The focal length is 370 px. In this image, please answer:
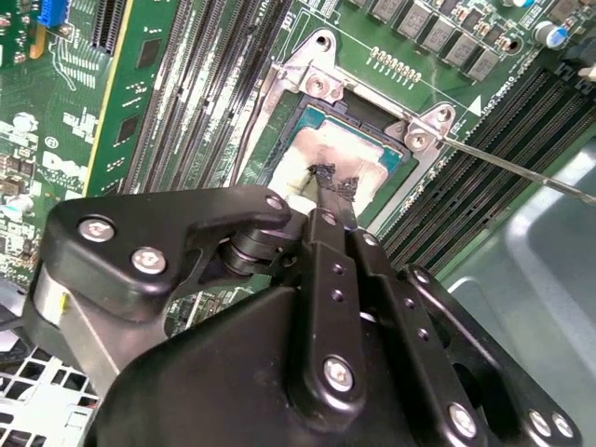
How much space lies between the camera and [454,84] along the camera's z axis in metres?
0.141

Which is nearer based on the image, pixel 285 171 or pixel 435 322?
pixel 435 322

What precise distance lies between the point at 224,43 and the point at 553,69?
0.376ft

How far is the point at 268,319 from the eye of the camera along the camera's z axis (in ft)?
0.249

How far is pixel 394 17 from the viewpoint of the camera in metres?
0.122

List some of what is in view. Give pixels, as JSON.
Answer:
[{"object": "thin wire locking lever", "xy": [507, 167]}]

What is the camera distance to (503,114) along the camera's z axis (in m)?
0.146

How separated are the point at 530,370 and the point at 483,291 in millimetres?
42

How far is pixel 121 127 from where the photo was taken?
12.9 cm

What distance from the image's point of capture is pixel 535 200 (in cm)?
17.0

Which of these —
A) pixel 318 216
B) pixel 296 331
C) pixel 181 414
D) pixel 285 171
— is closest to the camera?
pixel 181 414

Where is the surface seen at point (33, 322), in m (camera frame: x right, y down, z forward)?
(-0.056, 0.021, 0.077)

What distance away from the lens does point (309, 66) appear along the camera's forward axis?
133 mm

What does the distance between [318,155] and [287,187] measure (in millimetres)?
20

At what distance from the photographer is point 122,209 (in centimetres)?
7.8

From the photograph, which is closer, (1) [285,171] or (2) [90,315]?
(2) [90,315]

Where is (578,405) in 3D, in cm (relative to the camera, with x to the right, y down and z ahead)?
(9.5, 6.2, 12.4)

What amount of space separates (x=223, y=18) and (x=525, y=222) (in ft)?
0.516
